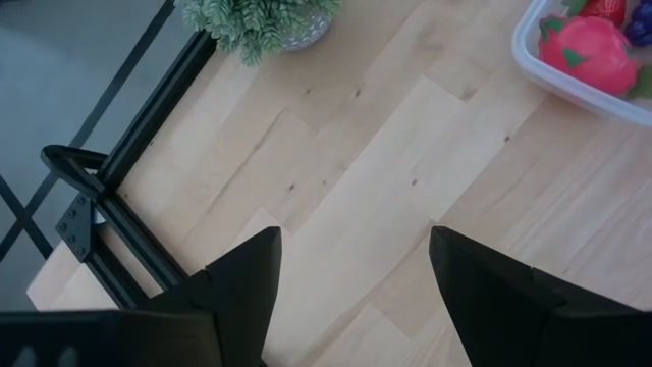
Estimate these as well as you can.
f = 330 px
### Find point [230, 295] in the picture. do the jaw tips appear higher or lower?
In the picture, the jaw tips appear higher than point [230, 295].

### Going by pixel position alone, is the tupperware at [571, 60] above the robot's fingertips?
Yes.

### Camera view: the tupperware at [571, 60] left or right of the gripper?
Right for the tupperware at [571, 60].

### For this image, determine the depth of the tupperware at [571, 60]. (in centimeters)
I'd say 22.9 centimetres.

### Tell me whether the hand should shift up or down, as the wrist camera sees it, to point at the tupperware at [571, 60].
In the picture, up.

